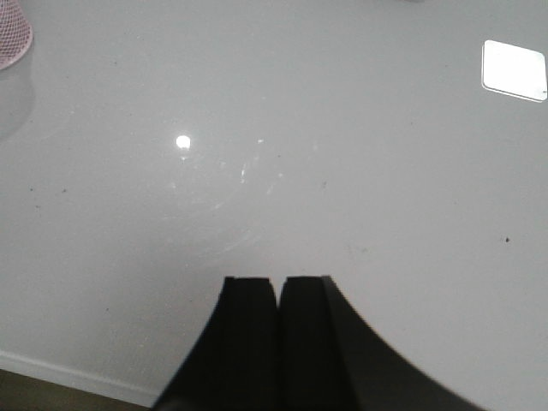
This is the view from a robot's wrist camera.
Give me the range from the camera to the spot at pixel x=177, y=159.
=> 34 centimeters
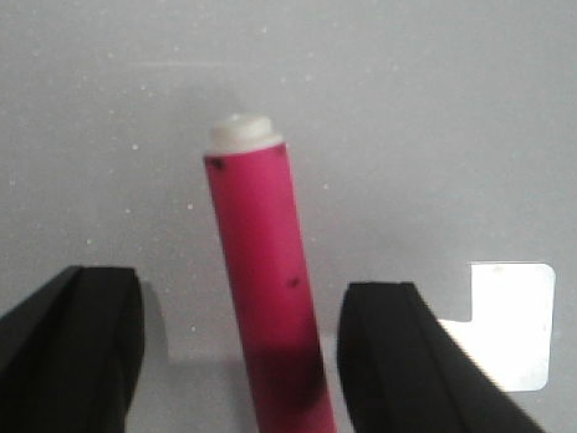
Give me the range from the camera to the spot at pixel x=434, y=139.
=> 13 centimeters
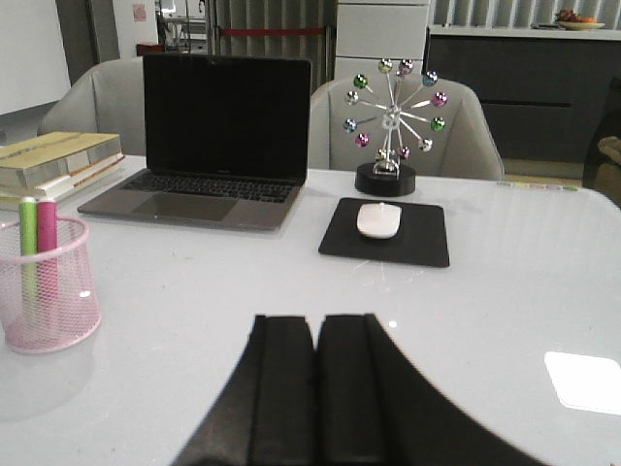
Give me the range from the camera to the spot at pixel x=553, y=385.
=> 40 centimeters
